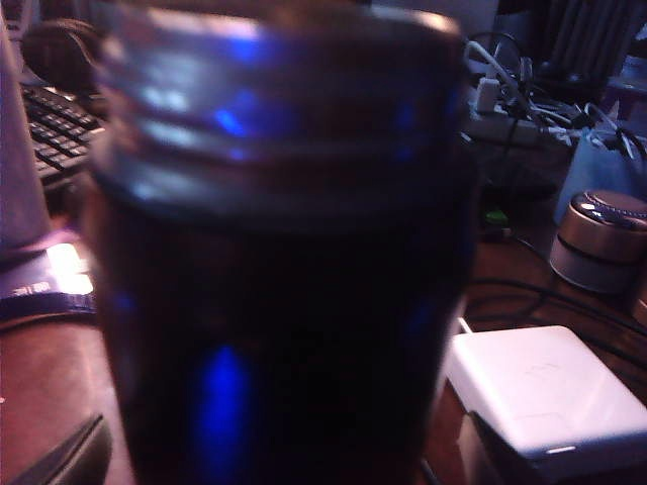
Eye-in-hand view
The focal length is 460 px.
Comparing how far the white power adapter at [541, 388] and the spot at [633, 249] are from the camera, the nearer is the white power adapter at [541, 388].
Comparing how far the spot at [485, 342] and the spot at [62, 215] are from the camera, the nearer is the spot at [485, 342].
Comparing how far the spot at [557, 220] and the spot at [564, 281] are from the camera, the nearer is the spot at [564, 281].
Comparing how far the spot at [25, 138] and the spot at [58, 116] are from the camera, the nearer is the spot at [25, 138].
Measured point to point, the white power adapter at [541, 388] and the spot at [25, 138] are 35.7 cm apart.
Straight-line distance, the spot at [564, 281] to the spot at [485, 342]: 15.2 cm.
